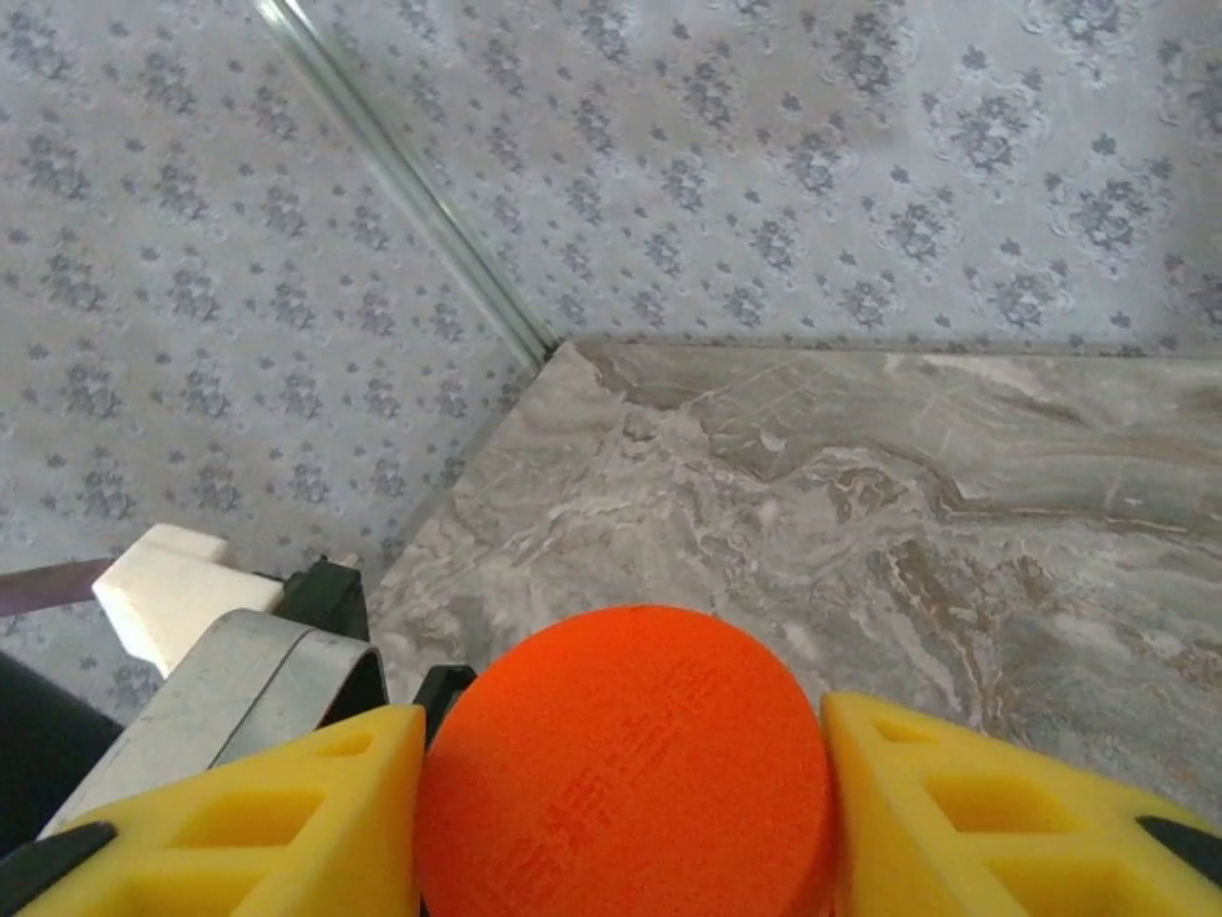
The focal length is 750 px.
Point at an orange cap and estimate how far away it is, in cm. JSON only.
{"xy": [634, 765], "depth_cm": 8.3}
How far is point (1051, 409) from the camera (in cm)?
48.8
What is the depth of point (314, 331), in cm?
73.5
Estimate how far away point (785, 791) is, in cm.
7.9
